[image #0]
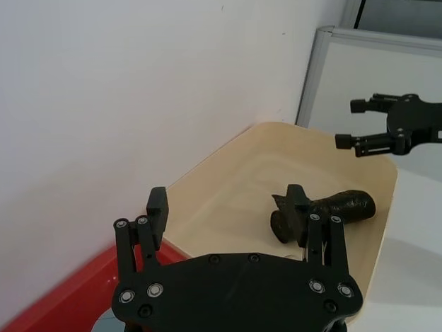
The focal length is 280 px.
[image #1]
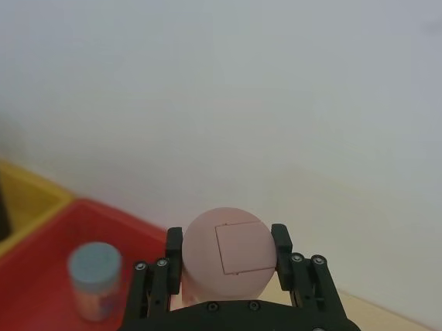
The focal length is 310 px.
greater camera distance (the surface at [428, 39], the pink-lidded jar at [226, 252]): The surface at [428, 39].
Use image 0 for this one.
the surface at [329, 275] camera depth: 107 millimeters.
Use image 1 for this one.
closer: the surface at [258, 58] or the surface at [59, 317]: The surface at [258, 58].
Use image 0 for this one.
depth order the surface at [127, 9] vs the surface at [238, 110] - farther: The surface at [238, 110].
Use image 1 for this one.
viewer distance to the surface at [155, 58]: 269 millimeters.
